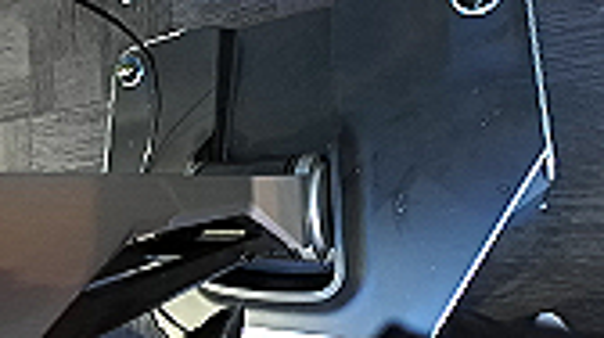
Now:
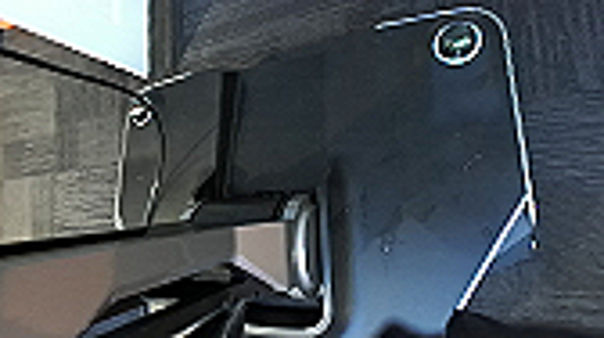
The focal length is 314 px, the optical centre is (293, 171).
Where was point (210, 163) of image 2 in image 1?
[208, 126]
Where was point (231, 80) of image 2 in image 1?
[229, 38]
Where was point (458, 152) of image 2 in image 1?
[475, 108]
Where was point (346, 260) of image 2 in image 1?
[358, 222]
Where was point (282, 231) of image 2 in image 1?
[297, 186]
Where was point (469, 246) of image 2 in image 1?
[485, 203]
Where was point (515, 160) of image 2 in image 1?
[536, 115]
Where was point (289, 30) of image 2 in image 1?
out of view
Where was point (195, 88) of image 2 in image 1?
[191, 46]
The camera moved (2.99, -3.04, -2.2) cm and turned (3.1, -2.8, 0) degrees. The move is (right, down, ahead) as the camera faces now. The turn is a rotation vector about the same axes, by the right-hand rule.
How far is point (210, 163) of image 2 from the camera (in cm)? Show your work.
Same point in image 1: (208, 126)
Lens distortion: small
Without the rotation = (208, 126) rotated by (-3.1, 2.8, 0) degrees = (225, 144)
Shift in y = 144 - 163 = -19 px
Pixels from centre = 144 - 171 = -27 px
Depth = (focal length × move down - pixels from centre × move ahead) / shift = (314 × (-3.04) - (-27) × (-2.2)) / (-19) = (-954.56 - 59.4) / (-19) = -1013.96 / (-19) = 53.4 cm
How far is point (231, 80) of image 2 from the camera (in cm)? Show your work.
Same point in image 1: (229, 38)
Lens distortion: small
Without the rotation = (229, 38) rotated by (-3.1, 2.8, 0) degrees = (246, 59)
Shift in y = 59 - 80 = -21 px
Pixels from centre = 59 - 171 = -112 px
Depth = (focal length × move down - pixels from centre × move ahead) / shift = (314 × (-3.04) - (-112) × (-2.2)) / (-21) = (-954.56 - 246.4) / (-21) = -1200.96 / (-21) = 57.2 cm
